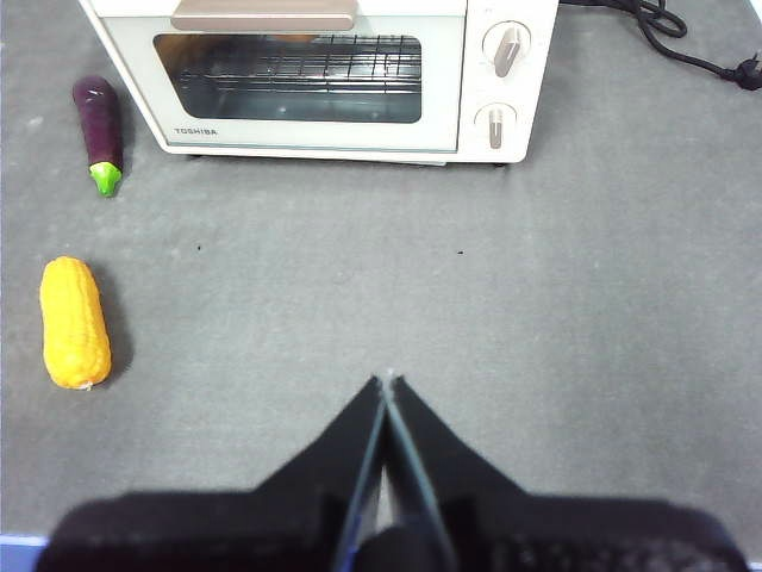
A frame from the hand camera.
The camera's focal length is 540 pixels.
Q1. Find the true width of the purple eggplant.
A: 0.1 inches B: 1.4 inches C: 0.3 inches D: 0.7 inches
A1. B

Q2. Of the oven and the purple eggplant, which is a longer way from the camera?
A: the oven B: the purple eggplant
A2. B

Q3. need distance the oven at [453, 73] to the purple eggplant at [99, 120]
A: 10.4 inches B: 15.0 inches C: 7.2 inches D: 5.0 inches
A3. B

